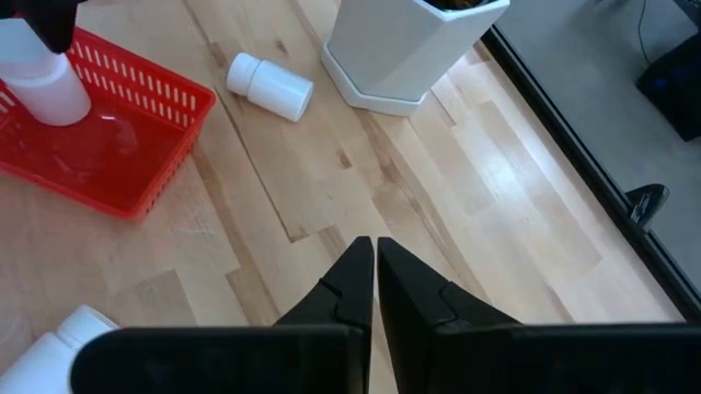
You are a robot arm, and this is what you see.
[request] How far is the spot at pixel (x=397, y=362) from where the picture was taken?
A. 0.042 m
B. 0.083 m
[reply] B
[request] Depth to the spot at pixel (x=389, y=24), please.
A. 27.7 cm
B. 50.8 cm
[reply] A
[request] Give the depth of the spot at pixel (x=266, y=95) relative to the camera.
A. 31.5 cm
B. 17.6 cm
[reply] A
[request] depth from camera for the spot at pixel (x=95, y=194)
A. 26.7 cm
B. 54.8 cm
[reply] A
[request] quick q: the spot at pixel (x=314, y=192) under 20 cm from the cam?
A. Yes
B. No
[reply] B
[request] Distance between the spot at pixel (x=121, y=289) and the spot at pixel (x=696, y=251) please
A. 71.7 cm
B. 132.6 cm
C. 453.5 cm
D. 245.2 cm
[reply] D
